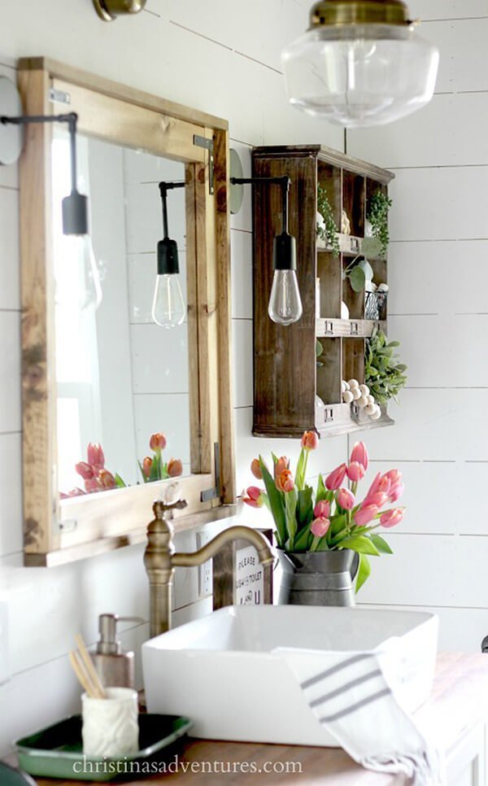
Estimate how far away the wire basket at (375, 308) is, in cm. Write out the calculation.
Endpoints: (376, 291), (376, 321)
Real size ≈ 8.0 cm
Size in pixels = 321 - 291 = 30 px
Focal length ≈ 1140 px
Depth = focal length · real size / size in pixels = 1140 · 8.0 / 30 = 304.0 cm
